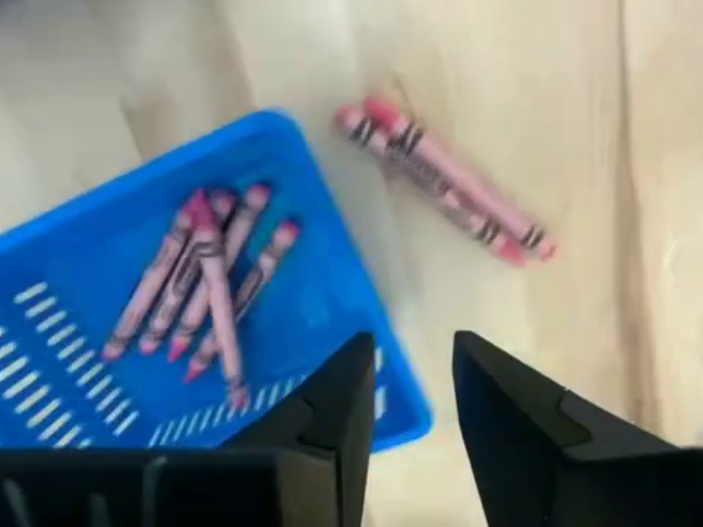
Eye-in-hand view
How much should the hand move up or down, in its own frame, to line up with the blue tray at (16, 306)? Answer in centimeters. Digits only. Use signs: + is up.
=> -2.5
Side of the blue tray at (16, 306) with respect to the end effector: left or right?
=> left
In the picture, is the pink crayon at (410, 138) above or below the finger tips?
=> Above
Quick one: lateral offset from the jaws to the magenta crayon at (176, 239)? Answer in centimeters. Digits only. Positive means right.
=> -8.9
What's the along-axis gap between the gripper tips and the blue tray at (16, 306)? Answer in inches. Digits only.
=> 2.9
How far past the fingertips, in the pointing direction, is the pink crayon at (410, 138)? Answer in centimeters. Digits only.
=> 8.3
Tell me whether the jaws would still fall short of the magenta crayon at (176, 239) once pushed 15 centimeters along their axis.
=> No
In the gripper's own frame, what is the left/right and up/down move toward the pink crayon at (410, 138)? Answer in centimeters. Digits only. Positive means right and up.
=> (0.3, 3.8)
